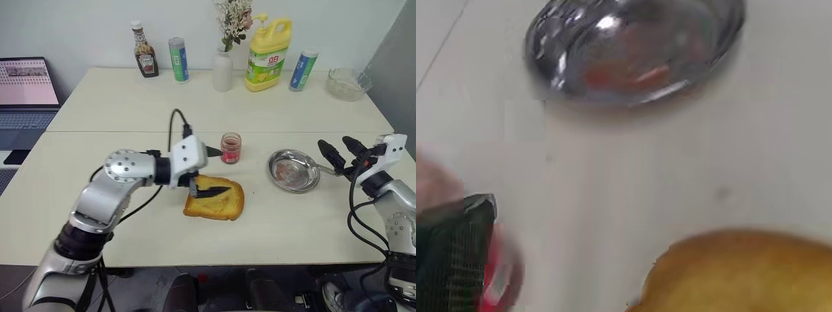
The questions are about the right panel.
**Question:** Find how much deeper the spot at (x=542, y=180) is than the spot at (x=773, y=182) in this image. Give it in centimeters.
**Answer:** About 4.0 cm

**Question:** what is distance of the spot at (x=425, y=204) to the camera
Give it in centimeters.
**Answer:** About 18.4 cm

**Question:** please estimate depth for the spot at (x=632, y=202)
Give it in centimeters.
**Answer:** About 25.4 cm

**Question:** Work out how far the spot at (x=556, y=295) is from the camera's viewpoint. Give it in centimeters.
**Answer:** About 23.2 cm

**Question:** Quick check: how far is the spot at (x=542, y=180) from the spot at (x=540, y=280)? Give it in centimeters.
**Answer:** About 6.1 cm

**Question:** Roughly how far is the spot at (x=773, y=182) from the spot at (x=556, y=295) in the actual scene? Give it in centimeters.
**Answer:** About 11.4 cm

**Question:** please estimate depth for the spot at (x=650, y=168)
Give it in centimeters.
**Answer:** About 26.5 cm

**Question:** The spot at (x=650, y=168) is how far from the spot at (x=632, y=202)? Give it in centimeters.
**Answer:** About 2.2 cm

